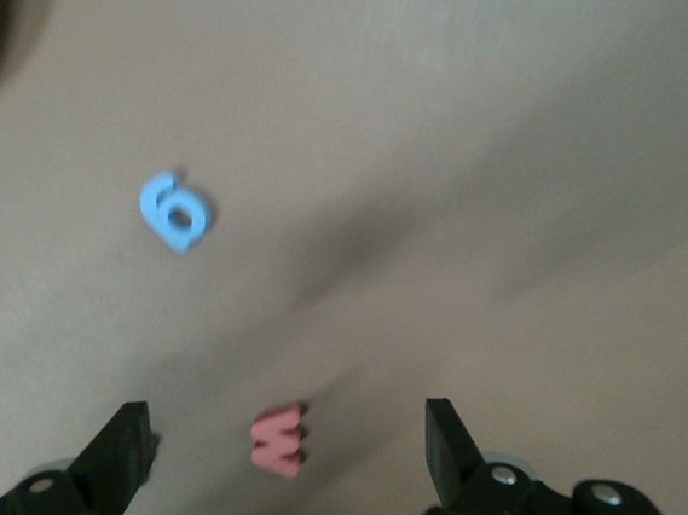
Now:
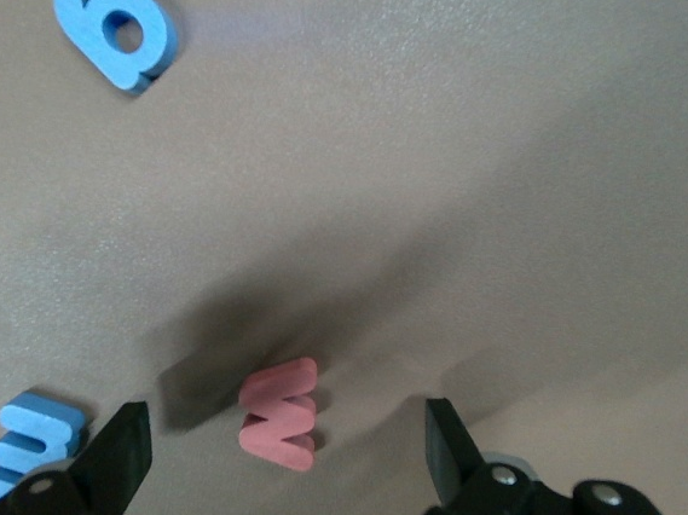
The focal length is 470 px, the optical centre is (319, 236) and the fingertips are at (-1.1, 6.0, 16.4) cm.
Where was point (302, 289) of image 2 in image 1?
[290, 352]
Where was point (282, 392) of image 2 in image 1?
[279, 427]
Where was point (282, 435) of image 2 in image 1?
[278, 455]
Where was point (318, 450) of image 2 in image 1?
[302, 463]
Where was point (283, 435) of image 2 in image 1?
[279, 455]
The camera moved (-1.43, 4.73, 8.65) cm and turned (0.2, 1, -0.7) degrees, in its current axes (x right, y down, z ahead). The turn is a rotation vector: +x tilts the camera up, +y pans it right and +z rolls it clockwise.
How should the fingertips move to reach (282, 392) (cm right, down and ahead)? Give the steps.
In image 1: (279, 427)
Lens distortion: small
Corrected for the turn = (279, 427) rotated by (-0.2, -1, 0.7) degrees = (268, 429)
Parallax in y = 429 − 392 = 37 px
Pixels from centre = 429 − 236 = 193 px
Depth = (focal length × move down − pixels from centre × move ahead) ÷ parallax = (470 × 4.73 − 193 × 8.65) ÷ 37 = (2223.1 − 1669.45) ÷ 37 = 553.65 ÷ 37 = 15.0 cm
Right of the camera = (x − centre x) × depth ÷ focal length = (282 − 319) × 15.0 ÷ 470 = -1.2 cm
Down from the camera = (y − centre y) × depth ÷ focal length = (392 − 236) × 15.0 ÷ 470 = 5.0 cm
From the fingertips = (right, down, depth) − fingertips = (-1.2, 5.0, 15.0) − (-1.1, 6.0, 16.4) = (-0.1, -1.0, -1.4) cm
Between the fingers? maybe
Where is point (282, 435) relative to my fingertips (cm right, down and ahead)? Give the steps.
In image 1: (278, 455)
Lens distortion: small
Corrected for the turn = (278, 455) rotated by (-0.2, -1, 0.7) degrees = (267, 457)
Parallax in y = 457 − 435 = 22 px
Pixels from centre = 457 − 236 = 221 px
Depth = (focal length × move down − pixels from centre × move ahead) ÷ parallax = (470 × 4.73 − 221 × 8.65) ÷ 22 = (2223.1 − 1911.65) ÷ 22 = 311.45 ÷ 22 = 14.2 cm
Right of the camera = (x − centre x) × depth ÷ focal length = (282 − 319) × 14.2 ÷ 470 = -1.1 cm
Down from the camera = (y − centre y) × depth ÷ focal length = (435 − 236) × 14.2 ÷ 470 = 6.0 cm
From the fingertips = (right, down, depth) − fingertips = (-1.1, 6.0, 14.2) − (-1.1, 6.0, 16.4) = (0.0, 0.0, -2.2) cm
Between the fingers? yes
